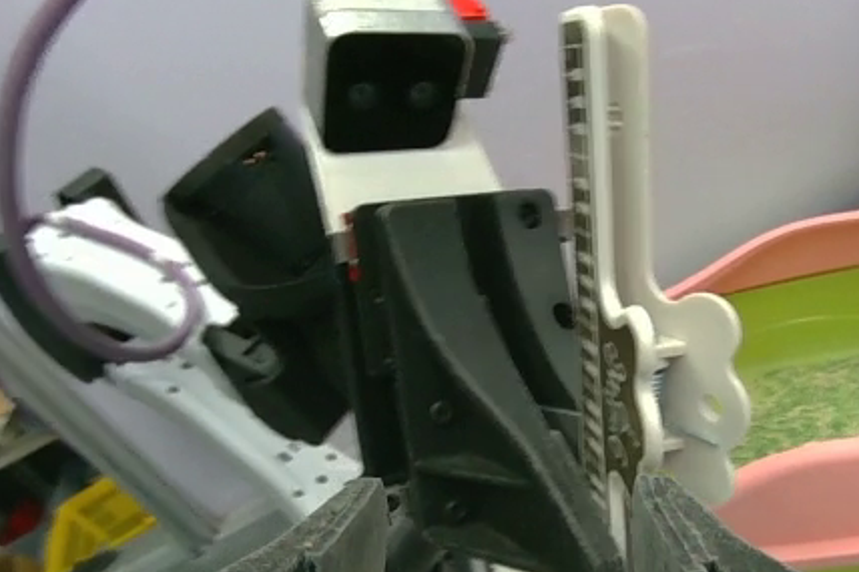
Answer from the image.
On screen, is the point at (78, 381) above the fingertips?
Yes.
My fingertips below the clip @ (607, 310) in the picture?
Yes.
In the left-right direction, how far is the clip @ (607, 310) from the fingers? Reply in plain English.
To line the gripper up with the clip @ (607, 310), it needs to move 2.0 cm right.
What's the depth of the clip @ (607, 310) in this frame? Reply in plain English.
The clip @ (607, 310) lies at roughly 16.1 cm from the camera.
